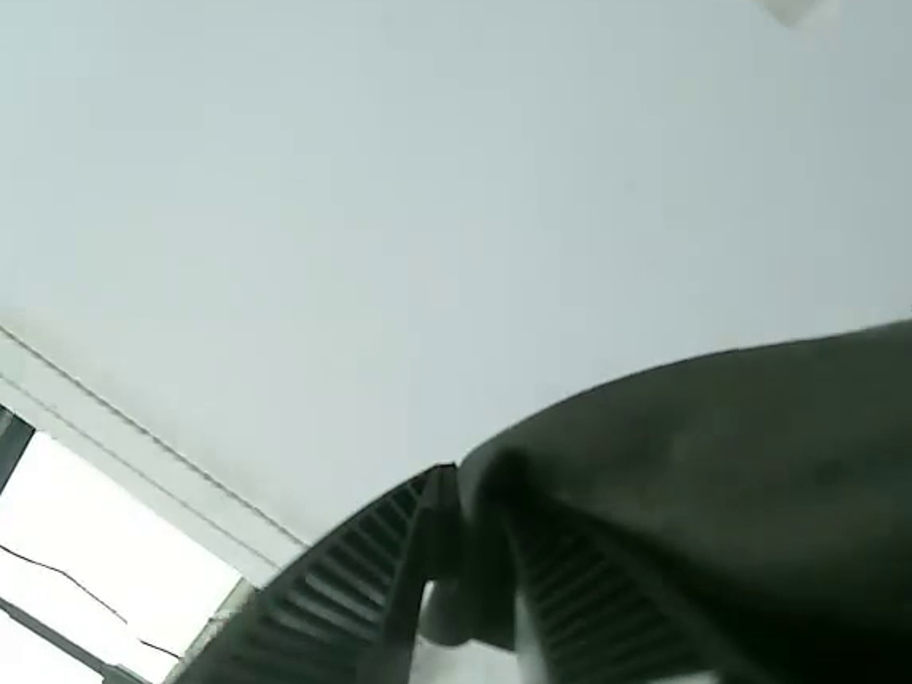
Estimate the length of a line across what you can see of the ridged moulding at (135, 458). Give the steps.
True size: about 4.6 cm
Endpoints: (119, 482), (153, 435)
Apparent size = sqrt((153 - 119)^2 + (482 - 435)^2) = 58 px
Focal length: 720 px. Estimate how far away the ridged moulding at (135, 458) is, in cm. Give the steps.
Distance = focal length * true size / apparent size = 720 * 4.6 / 58 = 57.1 cm
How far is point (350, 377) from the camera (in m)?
0.577
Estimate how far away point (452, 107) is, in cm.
50.7
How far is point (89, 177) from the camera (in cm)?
54.4
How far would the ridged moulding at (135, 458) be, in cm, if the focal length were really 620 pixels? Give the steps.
Distance = focal length * true size / apparent size = 620 * 4.6 / 58 = 49.2 cm
